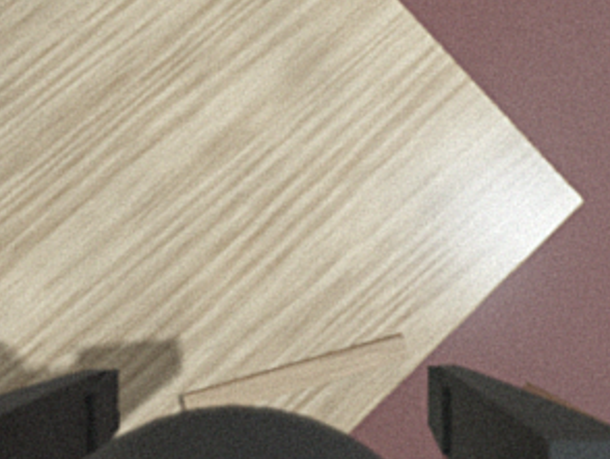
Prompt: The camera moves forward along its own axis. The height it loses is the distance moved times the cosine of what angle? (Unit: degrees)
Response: 3°.

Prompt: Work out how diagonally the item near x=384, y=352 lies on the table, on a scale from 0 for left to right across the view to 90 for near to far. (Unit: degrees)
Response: 15°.

